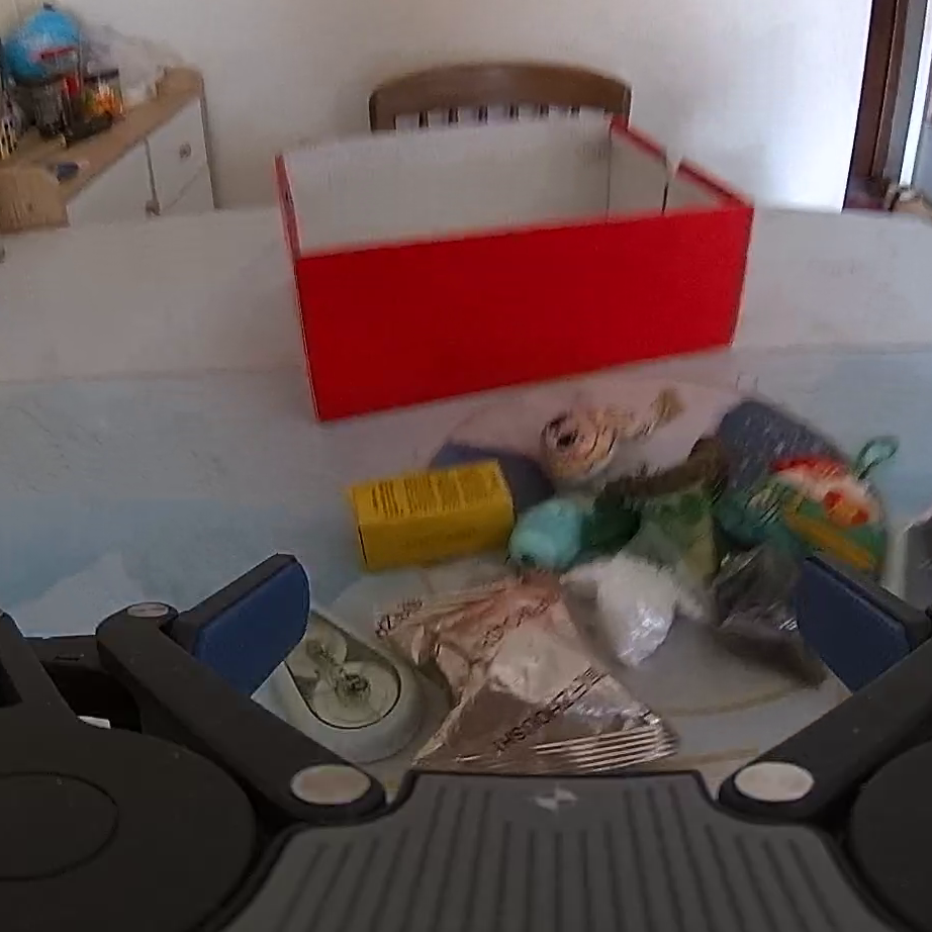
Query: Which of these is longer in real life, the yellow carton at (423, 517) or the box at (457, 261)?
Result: the box
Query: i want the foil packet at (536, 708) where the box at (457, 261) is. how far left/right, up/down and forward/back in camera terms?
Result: left 4.6 cm, then up 17.4 cm, then forward 16.3 cm
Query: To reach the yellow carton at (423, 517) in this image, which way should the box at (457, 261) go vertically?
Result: down
